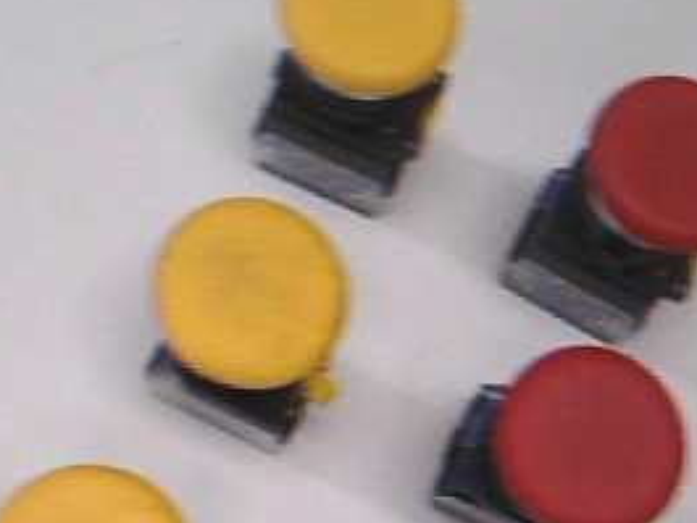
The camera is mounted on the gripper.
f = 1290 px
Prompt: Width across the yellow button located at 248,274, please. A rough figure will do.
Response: 0.04 metres

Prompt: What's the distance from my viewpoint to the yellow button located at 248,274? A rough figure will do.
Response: 0.25 metres

